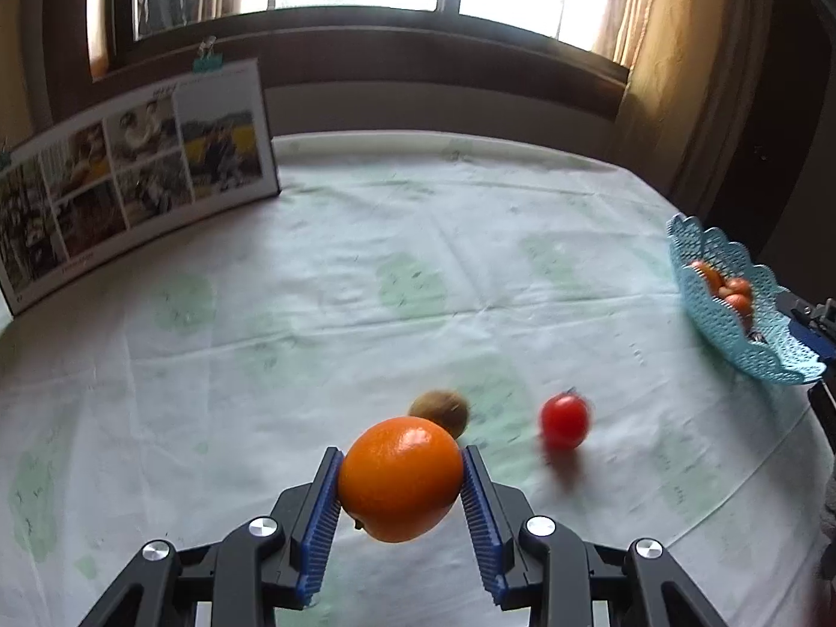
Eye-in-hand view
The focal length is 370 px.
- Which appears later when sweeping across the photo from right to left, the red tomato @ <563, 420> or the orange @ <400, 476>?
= the orange
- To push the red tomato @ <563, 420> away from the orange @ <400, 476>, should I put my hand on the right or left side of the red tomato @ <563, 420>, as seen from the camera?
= left
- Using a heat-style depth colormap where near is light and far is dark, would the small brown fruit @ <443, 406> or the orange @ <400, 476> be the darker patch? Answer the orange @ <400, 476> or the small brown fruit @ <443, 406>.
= the small brown fruit
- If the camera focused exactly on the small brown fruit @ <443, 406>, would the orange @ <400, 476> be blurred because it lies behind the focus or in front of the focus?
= in front of the focus
